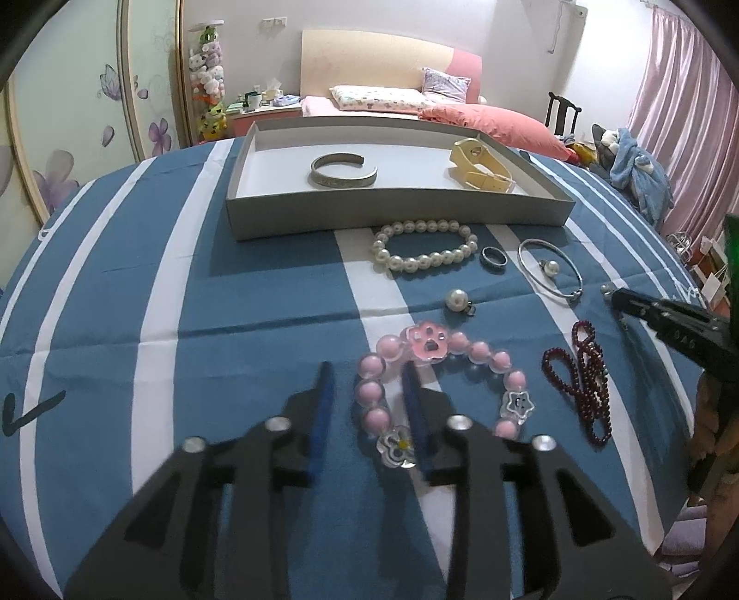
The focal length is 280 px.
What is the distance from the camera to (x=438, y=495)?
0.10 metres

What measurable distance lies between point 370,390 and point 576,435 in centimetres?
12.3

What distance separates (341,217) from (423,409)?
0.476 ft

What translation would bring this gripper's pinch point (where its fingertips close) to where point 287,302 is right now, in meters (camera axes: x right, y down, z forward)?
(-0.045, -0.034, 0.024)

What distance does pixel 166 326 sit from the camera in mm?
133

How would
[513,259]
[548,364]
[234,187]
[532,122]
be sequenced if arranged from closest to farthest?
[548,364], [234,187], [513,259], [532,122]

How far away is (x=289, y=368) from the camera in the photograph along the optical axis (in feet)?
0.43

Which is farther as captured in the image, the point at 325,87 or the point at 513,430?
the point at 325,87

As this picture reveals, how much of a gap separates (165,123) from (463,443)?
2030 millimetres

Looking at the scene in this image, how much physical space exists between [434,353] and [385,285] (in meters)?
0.06

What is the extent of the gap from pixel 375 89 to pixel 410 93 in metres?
0.26

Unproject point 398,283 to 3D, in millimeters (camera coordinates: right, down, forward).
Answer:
(18, -11, 172)

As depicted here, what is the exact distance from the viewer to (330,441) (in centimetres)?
11.0

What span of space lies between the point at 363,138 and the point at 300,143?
0.08 metres

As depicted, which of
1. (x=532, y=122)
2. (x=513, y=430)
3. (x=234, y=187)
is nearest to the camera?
(x=513, y=430)

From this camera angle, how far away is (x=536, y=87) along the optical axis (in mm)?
1876

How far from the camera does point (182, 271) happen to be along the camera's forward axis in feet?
0.53

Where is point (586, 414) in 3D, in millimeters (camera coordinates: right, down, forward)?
(129, 67, 122)

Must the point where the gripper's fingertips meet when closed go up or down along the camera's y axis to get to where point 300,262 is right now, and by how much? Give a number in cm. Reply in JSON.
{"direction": "up", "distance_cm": 5.9}

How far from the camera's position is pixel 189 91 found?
4.004 ft

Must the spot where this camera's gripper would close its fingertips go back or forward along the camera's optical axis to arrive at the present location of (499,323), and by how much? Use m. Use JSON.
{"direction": "forward", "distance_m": 0.030}

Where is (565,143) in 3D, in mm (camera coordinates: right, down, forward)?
(1665, -1336, 1696)

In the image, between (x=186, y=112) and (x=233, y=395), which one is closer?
(x=233, y=395)

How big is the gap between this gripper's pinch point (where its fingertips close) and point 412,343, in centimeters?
2.6

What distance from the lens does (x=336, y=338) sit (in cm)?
14.4

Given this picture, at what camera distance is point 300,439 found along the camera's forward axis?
68mm

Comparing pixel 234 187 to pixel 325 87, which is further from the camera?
pixel 325 87
